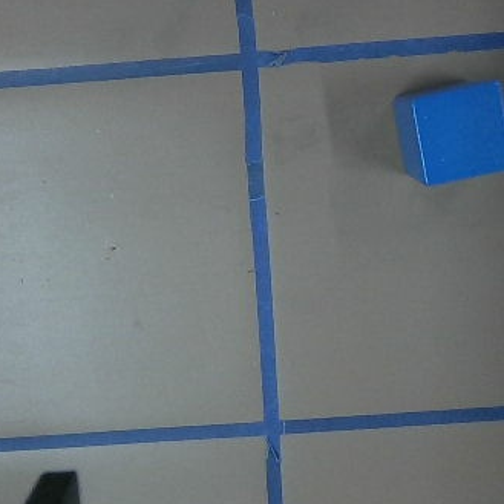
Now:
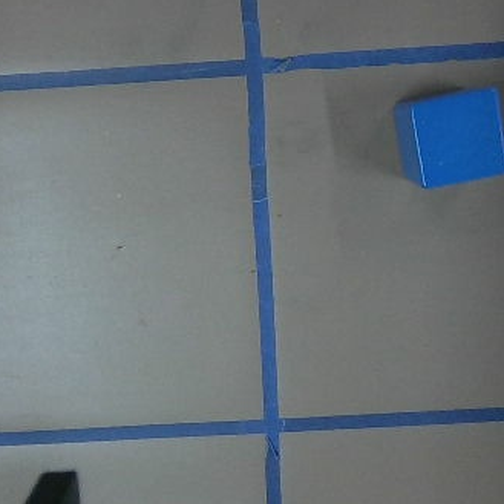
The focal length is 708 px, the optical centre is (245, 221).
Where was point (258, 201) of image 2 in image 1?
[255, 199]
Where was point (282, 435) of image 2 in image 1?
[283, 437]
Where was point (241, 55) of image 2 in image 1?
[236, 49]
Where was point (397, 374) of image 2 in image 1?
[399, 374]
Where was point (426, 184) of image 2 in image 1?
[428, 181]
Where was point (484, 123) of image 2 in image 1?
[488, 117]
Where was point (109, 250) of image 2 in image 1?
[102, 251]
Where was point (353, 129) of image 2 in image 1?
[352, 124]
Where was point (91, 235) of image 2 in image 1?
[83, 236]
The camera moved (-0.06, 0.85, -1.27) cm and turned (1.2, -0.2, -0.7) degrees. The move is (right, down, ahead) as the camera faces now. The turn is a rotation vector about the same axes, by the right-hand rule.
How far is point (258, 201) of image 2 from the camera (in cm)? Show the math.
Same point in image 1: (255, 199)
Lens distortion: small
Corrected for the turn = (255, 199) rotated by (-1.2, 0.2, 0.7) degrees = (258, 214)
Shift in y = 214 − 201 = 13 px
Pixels from centre = 214 − 221 = -7 px
Depth = (focal length × move down − pixels from centre × move ahead) / shift = (708 × 0.85 − (-7) × (-1.27)) / 13 = (601.8 − 8.89) / 13 = 592.91 / 13 = 45.6 cm
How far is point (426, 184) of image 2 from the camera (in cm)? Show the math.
Same point in image 1: (428, 181)
Lens distortion: small
Corrected for the turn = (428, 181) rotated by (-1.2, 0.2, 0.7) degrees = (431, 198)
Shift in y = 198 − 184 = 14 px
Pixels from centre = 198 − 221 = -23 px
Depth = (focal length × move down − pixels from centre × move ahead) / shift = (708 × 0.85 − (-23) × (-1.27)) / 14 = (601.8 − 29.21) / 14 = 572.59 / 14 = 40.9 cm
